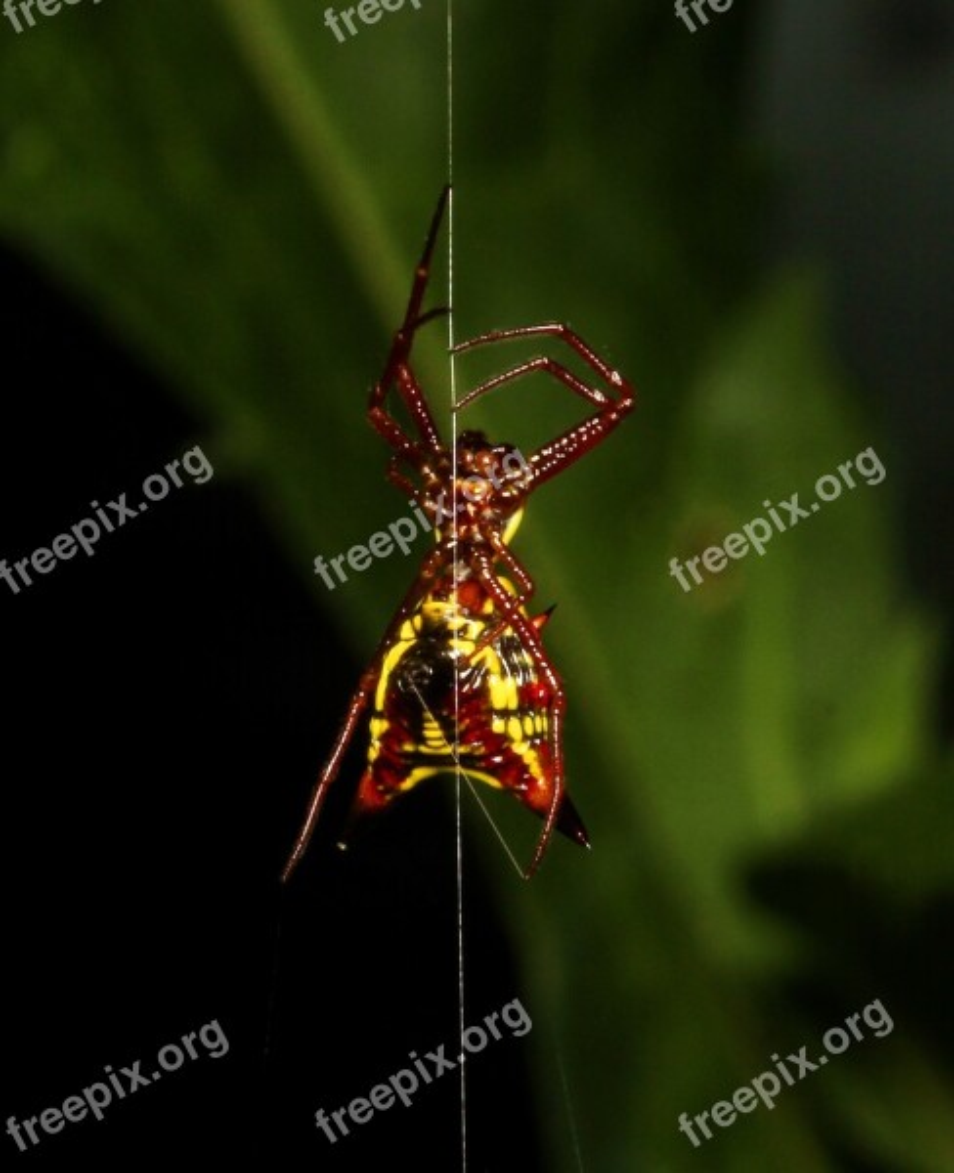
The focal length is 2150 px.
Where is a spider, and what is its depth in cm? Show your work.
Position in the image: (470, 593)
Opposite edges: (446, 188), (528, 874)
Span in pixels = sqrt((528 - 446)^2 + (874 - 188)^2) = 691 px
Physical span: about 1.6 cm
Depth = focal length * physical span / span in pixels = 2150 * 1.6 / 691 = 5.0 cm
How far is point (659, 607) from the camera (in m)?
0.06
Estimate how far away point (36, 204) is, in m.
0.06
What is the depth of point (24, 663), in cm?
6.2
